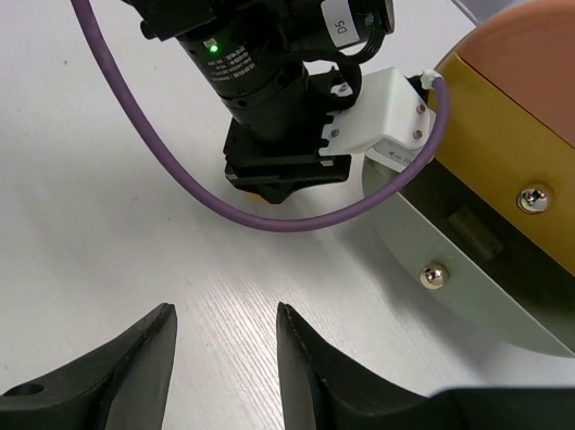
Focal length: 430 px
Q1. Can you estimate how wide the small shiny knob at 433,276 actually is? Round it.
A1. 2 centimeters.

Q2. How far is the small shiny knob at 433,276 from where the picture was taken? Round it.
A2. 35 centimeters.

